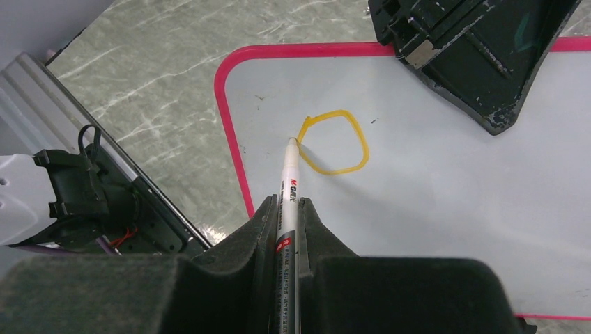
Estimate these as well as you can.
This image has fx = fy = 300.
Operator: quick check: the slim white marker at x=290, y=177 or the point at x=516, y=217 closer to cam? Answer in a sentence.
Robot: Weighing the slim white marker at x=290, y=177 against the point at x=516, y=217 for camera distance, the nearer is the slim white marker at x=290, y=177.
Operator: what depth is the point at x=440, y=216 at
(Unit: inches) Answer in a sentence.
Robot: The point at x=440, y=216 appears at a camera distance of 8.2 inches.
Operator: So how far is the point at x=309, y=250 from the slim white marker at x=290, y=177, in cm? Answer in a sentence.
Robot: The Euclidean distance from the point at x=309, y=250 to the slim white marker at x=290, y=177 measures 7.1 centimetres.
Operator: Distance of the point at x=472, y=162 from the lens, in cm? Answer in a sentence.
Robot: From where the picture was taken, the point at x=472, y=162 is about 17.3 centimetres away.
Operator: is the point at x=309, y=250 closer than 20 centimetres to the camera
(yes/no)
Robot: yes
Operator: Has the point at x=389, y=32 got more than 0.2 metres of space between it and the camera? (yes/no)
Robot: no
